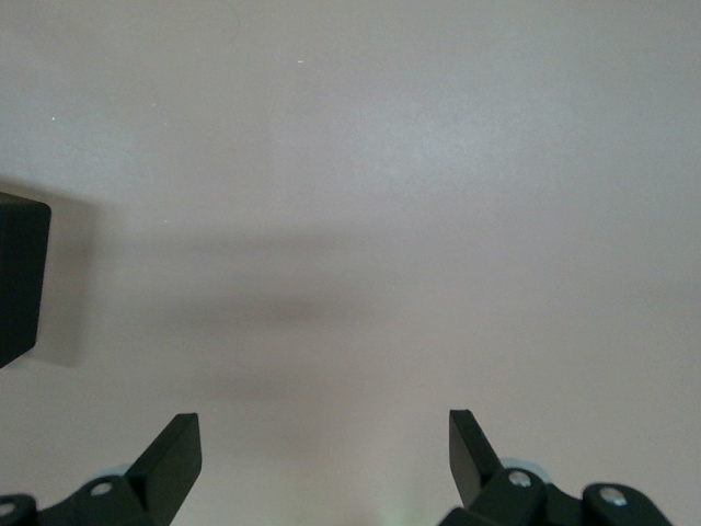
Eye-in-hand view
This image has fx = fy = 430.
Checking the spot at pixel (459,52) against the spot at pixel (22,390), the farther from the camera turns out to be the spot at pixel (22,390).
In this image, the depth of the spot at pixel (454,339) is roughly 0.612 metres.
Along the camera's viewing axis, the spot at pixel (651,454) is 0.635 metres out.
The distance between the lens and the spot at pixel (15,313) is 0.560 metres.
The depth of the spot at pixel (62,121) is 0.574 metres.
The spot at pixel (471,143) has a depth from the camera of 0.564 metres.
A string stretched from the spot at pixel (22,390) to the spot at pixel (651,454) would measure 0.963 metres.
Going straight from the spot at pixel (471,143) to the spot at pixel (459,52) covers 0.116 metres.
